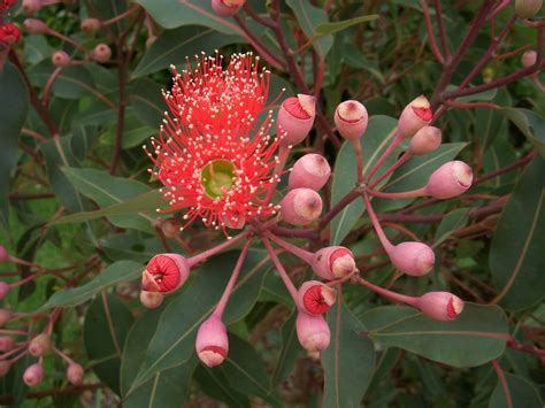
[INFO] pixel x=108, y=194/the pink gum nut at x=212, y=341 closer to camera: the pink gum nut at x=212, y=341
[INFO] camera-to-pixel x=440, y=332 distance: 430 millimeters
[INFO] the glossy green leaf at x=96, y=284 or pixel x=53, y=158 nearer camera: the glossy green leaf at x=96, y=284
